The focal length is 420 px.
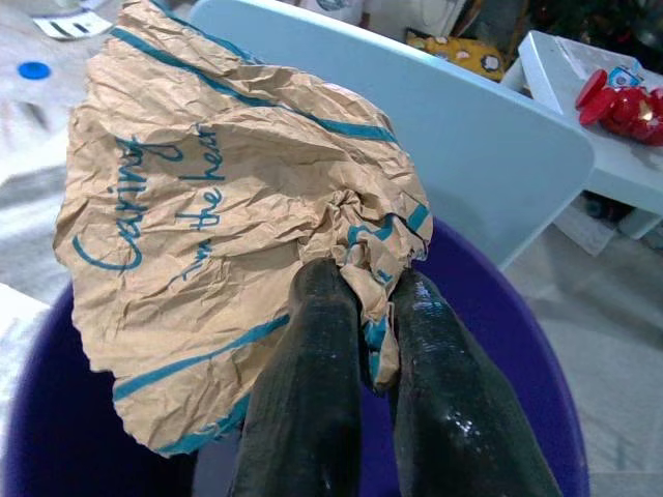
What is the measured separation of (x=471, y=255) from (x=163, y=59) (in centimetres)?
21.8

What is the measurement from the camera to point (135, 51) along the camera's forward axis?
14.0cm

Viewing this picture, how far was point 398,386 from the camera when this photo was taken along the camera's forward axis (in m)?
0.069

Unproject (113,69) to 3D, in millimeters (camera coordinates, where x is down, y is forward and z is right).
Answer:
(-59, 137, -73)

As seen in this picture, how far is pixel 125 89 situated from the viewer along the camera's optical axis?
0.134 metres

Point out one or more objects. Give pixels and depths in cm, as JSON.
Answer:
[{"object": "crumpled brown paper bag", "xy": [227, 208], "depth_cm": 13.1}]

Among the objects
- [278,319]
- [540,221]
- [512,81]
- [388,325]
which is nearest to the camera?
[388,325]

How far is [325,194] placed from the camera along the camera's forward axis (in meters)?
0.123

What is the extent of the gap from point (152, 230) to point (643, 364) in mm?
1228

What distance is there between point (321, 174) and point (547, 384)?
0.680ft

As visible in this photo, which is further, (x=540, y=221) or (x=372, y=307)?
(x=540, y=221)

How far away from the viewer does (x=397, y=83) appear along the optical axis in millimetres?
336

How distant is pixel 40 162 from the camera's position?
93.9cm

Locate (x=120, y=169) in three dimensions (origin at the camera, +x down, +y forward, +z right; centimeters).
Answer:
(-2.5, 13.3, -6.8)

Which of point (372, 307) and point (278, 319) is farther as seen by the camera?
point (278, 319)

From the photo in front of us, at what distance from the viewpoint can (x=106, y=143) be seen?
134 mm

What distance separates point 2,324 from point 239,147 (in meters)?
0.839

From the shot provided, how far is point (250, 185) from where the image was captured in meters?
0.131
